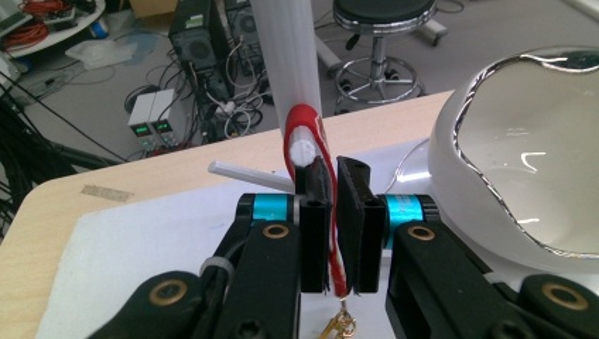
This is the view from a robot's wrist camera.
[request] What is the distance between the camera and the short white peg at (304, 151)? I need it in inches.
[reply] 3.7 in
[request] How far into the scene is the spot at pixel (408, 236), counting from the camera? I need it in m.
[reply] 0.071 m
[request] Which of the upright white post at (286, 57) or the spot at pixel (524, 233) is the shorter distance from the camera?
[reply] The upright white post at (286, 57)
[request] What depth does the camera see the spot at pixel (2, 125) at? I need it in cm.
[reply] 81.4 cm
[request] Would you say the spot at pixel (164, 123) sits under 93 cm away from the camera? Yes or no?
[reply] No
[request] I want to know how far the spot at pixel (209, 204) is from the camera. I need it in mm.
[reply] 282 mm
